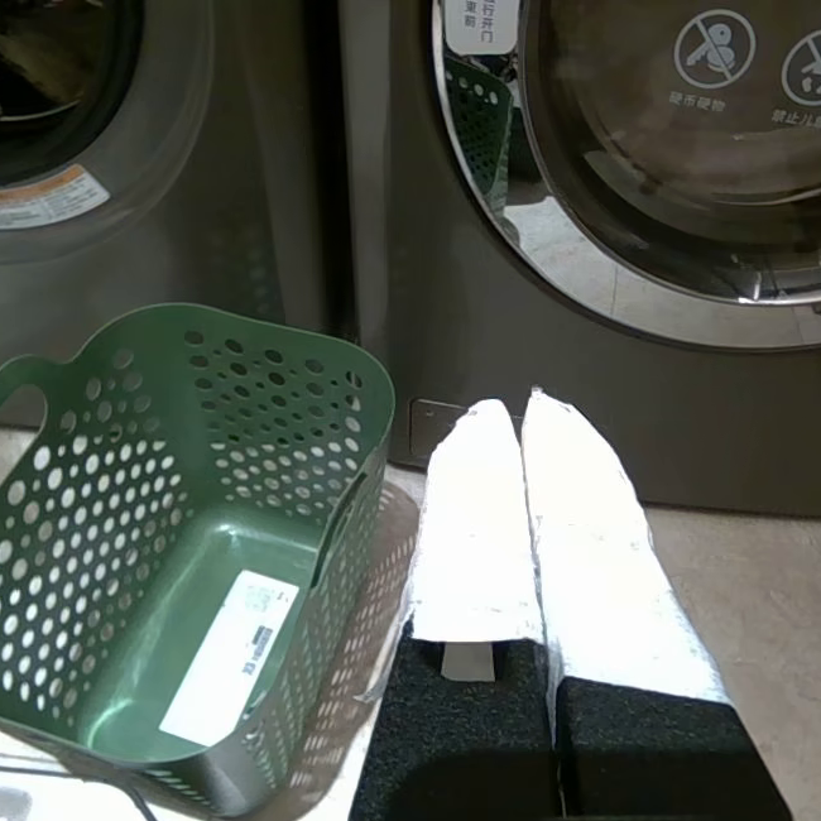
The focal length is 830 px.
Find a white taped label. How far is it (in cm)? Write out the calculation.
Pixel: (220, 680)
Endpoints: (189, 741), (272, 579)
Size in pixels = √((272 − 189)² + (741 − 579)²) = 182 px
True size ≈ 19.1 cm
Distance = focal length × true size ÷ size in pixels = 830 × 19.1 ÷ 182 = 87.1 cm
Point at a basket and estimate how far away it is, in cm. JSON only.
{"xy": [124, 598], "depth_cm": 85.5}
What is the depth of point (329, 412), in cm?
81.4
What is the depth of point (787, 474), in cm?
92.6
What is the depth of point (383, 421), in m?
0.749
